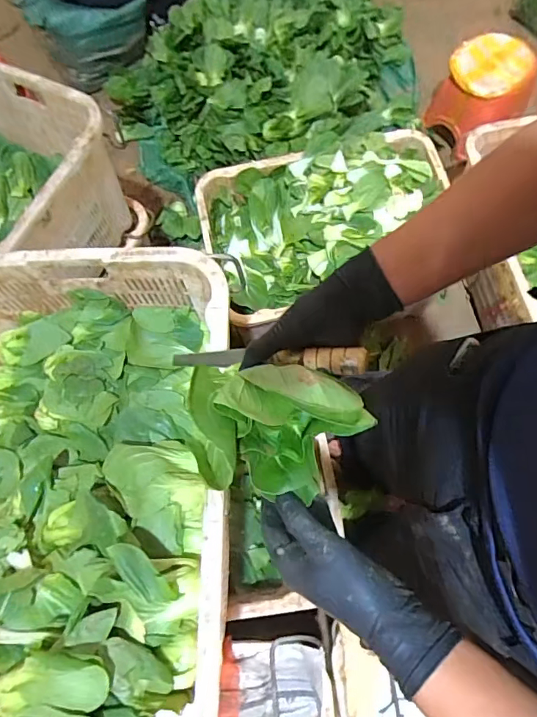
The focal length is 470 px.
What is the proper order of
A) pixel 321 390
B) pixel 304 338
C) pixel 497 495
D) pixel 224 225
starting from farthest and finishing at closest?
1. pixel 224 225
2. pixel 304 338
3. pixel 321 390
4. pixel 497 495

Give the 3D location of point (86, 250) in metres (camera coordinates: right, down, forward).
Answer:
(-0.266, -0.157, 0.684)

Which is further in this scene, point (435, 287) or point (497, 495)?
point (435, 287)

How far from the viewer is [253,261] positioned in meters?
1.360

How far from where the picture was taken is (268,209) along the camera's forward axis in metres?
1.442

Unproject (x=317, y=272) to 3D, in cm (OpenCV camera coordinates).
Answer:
(13.4, -23.4, 127.9)

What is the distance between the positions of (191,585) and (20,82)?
118.7cm

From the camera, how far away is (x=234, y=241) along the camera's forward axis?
139.1cm

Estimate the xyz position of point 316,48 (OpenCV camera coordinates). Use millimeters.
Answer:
(195, -1259, 1897)

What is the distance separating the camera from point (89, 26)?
208.6cm

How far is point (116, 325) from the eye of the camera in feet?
2.758

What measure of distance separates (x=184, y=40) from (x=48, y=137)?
82.5 cm

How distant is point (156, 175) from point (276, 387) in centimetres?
184.4

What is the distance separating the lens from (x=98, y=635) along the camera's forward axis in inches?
21.90

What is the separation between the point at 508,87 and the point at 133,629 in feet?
6.301

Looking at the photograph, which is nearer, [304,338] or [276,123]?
[304,338]

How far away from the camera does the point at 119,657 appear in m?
0.545

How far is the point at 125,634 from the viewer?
561mm

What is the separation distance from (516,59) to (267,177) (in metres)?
0.970

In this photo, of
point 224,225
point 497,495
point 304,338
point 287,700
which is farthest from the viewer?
point 224,225

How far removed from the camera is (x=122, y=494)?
0.669m

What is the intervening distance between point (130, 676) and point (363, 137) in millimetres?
1404

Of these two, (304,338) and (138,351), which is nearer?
(304,338)
